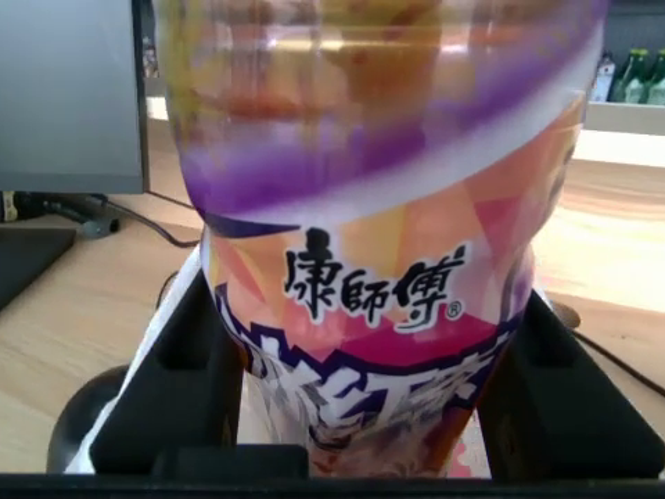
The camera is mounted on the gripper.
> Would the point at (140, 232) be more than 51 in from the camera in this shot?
No
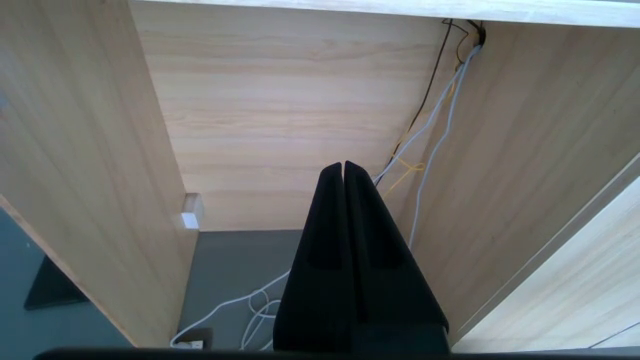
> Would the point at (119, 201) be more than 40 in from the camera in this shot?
No
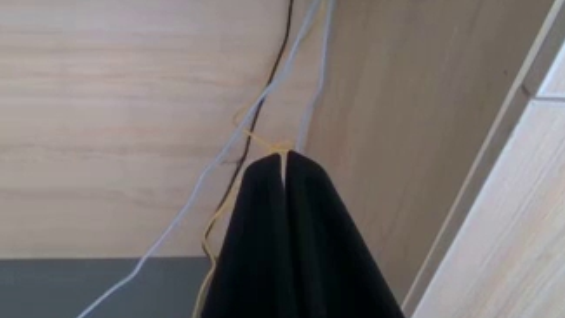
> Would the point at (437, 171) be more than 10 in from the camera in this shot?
Yes
